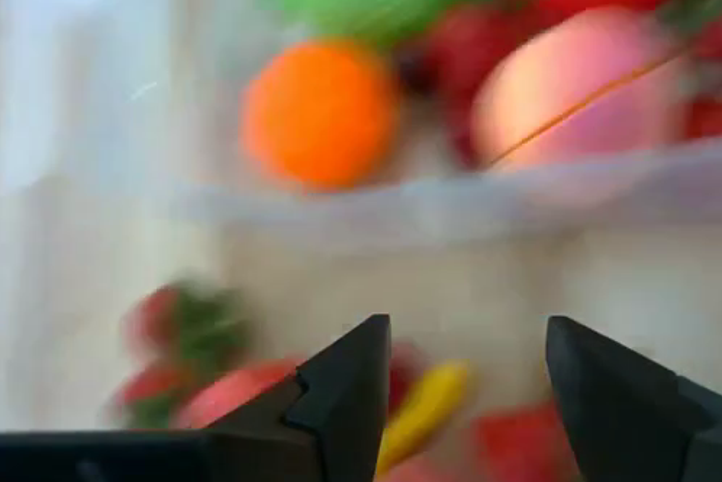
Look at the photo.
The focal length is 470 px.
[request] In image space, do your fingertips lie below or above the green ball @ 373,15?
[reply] The fingertips appear below the green ball @ 373,15 in the photo.
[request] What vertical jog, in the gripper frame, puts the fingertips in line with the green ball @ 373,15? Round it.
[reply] Move 8 centimeters up.
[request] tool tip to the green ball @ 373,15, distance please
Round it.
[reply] About 12 centimeters from the green ball @ 373,15.
